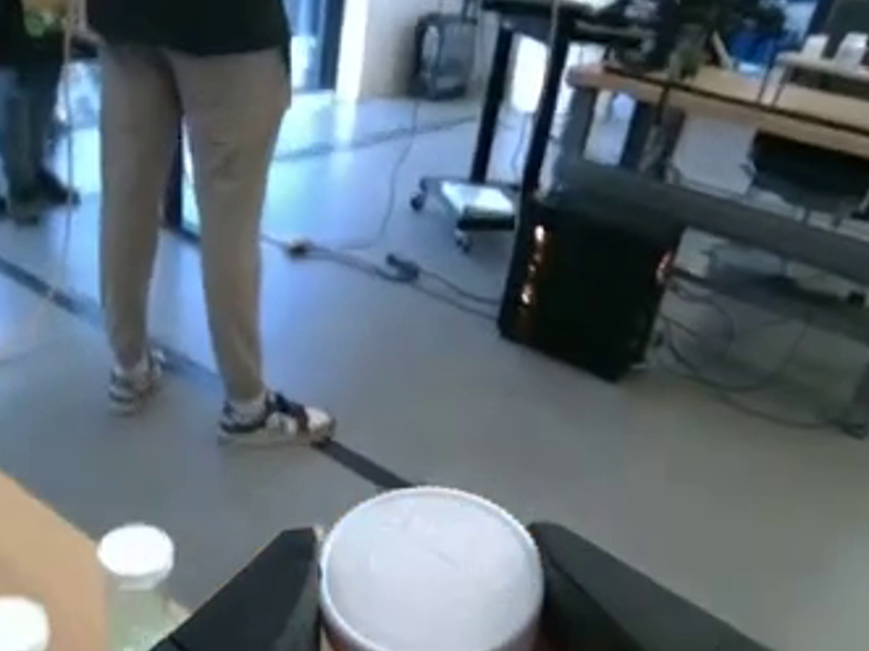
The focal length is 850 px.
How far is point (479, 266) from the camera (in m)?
3.43
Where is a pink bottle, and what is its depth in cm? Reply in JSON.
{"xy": [429, 557], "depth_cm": 9.5}
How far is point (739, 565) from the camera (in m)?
2.03
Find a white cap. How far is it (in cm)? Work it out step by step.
Position in the image: (137, 549)
Edges: (98, 557), (171, 557)
Apparent size = 171 - 98 = 73 px
Real size ≈ 2.6 cm
Distance = focal length · real size / apparent size = 850 · 2.6 / 73 = 30.3 cm
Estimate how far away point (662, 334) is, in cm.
309.8
